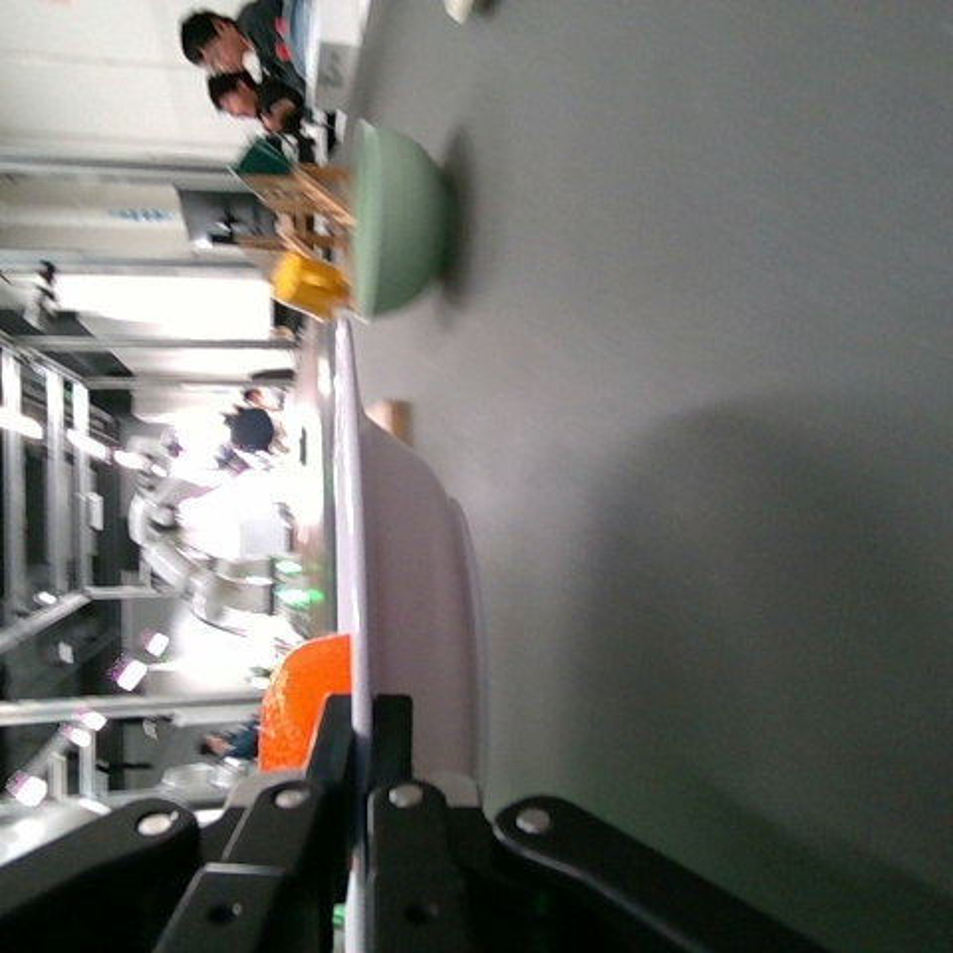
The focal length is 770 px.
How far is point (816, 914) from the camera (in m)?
0.175
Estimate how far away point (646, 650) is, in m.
0.253
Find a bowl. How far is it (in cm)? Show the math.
Pixel: (400, 187)
Edge pixels: (402, 134), (402, 306)
Size in pixels = 306 − 134 = 172 px
Real size ≈ 11.0 cm
Depth = focal length × real size / size in pixels = 770 × 11.0 / 172 = 49.2 cm
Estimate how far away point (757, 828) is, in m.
0.196
